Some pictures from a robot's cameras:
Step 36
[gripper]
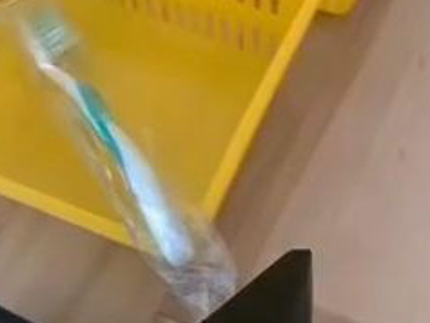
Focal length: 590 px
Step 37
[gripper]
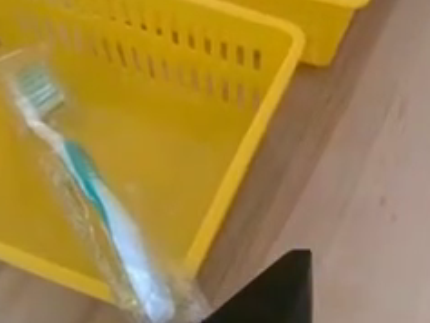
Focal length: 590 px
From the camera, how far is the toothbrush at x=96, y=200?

19.3 centimetres.

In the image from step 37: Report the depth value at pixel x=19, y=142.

26.6 centimetres.

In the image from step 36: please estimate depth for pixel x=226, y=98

24.9 centimetres.

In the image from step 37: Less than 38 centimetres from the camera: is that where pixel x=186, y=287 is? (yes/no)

Yes.

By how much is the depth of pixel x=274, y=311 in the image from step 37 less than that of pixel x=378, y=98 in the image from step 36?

16.5 centimetres.

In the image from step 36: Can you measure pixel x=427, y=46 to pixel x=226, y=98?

9.3 centimetres.

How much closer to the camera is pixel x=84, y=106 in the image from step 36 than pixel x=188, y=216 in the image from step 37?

3.8 centimetres.

